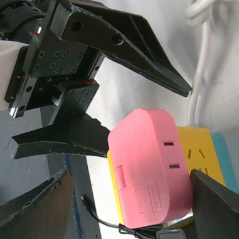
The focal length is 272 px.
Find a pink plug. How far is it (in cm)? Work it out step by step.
Position in the image: (149, 167)
Edges: (138, 108), (160, 223)
Size in pixels = √((160 - 138)² + (223 - 108)²) = 117 px
Real size ≈ 6.3 cm
Depth = focal length · real size / size in pixels = 272 · 6.3 / 117 = 14.6 cm
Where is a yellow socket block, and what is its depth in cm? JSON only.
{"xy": [197, 148], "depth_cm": 17.7}
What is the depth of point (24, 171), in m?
0.575
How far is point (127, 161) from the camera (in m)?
0.159
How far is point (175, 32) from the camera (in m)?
0.271
